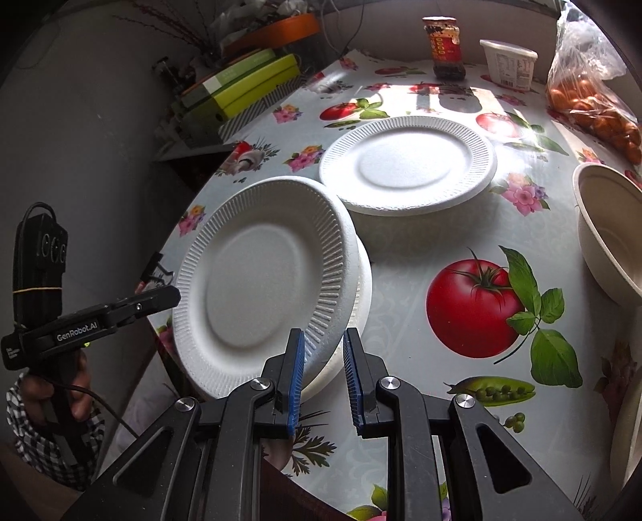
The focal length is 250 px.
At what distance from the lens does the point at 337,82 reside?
0.416 metres

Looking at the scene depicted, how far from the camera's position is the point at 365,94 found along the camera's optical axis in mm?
350

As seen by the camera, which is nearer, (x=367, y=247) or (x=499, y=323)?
(x=499, y=323)

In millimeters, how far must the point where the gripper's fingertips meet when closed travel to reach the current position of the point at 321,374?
20

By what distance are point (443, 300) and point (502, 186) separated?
0.421 ft

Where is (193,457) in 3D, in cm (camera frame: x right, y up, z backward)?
(-3.7, -5.5, -5.0)

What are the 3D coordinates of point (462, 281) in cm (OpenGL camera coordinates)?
(9.4, -0.6, -14.3)

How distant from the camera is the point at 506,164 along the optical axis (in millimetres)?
174

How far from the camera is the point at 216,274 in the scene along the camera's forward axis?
200mm

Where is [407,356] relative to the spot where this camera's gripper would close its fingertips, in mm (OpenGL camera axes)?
(50, -13, -4)

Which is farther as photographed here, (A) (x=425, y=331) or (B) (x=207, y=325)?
(B) (x=207, y=325)

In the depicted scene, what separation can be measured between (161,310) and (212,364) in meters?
0.063

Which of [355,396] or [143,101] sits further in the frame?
[143,101]

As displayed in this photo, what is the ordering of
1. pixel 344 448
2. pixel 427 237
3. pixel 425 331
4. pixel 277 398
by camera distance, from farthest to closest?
pixel 427 237 > pixel 425 331 > pixel 344 448 > pixel 277 398

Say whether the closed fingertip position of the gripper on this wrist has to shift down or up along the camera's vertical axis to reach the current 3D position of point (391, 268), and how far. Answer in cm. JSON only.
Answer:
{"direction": "up", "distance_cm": 3.9}

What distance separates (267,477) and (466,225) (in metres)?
0.224

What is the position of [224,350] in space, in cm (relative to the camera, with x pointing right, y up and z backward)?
(-6.9, -5.6, -16.2)

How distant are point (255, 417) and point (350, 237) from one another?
102 millimetres

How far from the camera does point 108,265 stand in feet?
2.535

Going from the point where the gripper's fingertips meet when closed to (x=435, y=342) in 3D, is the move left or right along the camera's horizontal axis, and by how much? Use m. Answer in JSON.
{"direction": "right", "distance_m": 0.067}

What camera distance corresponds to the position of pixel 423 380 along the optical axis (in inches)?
4.84

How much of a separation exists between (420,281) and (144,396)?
0.669m

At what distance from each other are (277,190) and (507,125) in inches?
11.68

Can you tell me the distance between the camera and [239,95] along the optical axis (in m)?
0.432

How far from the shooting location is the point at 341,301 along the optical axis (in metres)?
0.124

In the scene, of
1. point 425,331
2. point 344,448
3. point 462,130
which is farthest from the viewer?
point 462,130

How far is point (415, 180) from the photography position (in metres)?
0.193
